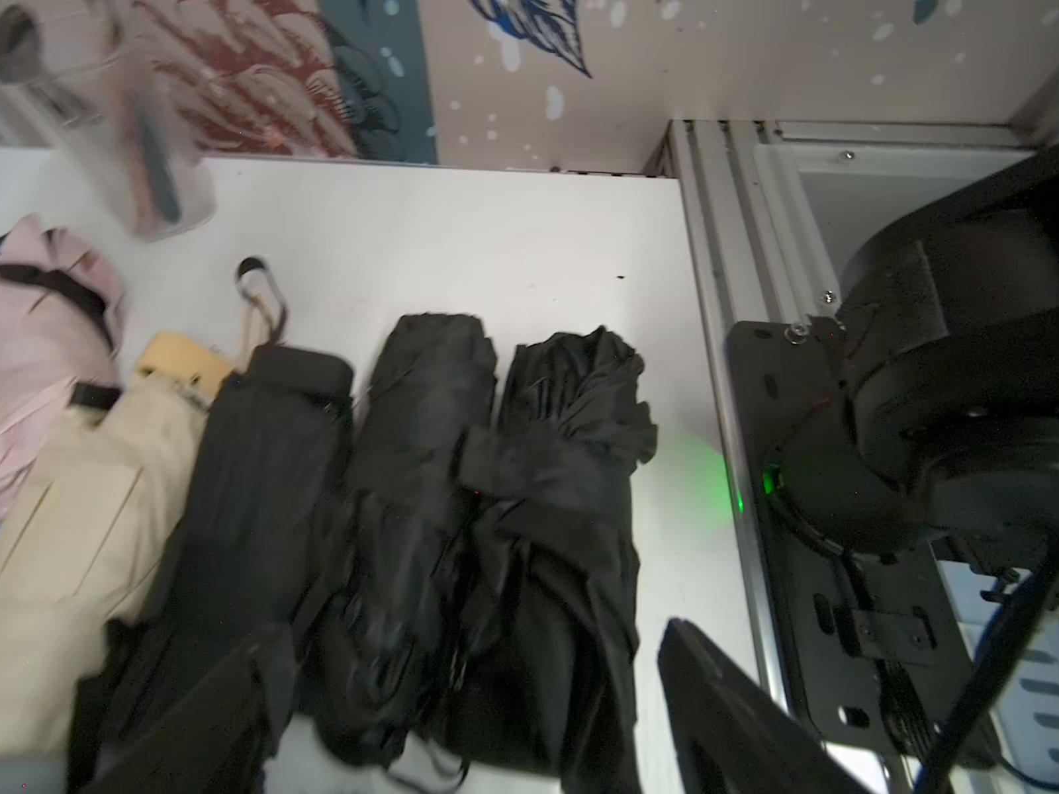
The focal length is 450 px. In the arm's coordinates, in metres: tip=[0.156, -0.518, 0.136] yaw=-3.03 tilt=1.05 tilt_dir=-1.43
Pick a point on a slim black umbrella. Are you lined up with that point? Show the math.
Slim black umbrella: pixel (539, 704)
Going straight down, the gripper lands at: (486, 663)
Gap right in the picture ≈ 0.017 m
Gap up in the picture ≈ -0.011 m
Picture right, in the arm's axes = (cos(yaw), sin(yaw)) = (cos(-3.03), sin(-3.03)) = (-0.994, -0.111)
Picture up, in the arm's axes = (-sin(yaw), cos(yaw)) = (0.111, -0.994)
Move = gap right × picture right + gap up × picture up = 0.017 × (-0.994, -0.111) + (-0.011) × (0.111, -0.994) = (-0.018, 0.009) m
Target = tip + move = (0.156, -0.518) + (-0.018, 0.009) = (0.138, -0.509) m
Length of the move = √((-0.018)² + 0.009²) = 0.02012 m
Lined up (within 0.02 m)? 0.02012 ≥ 0.02, so no
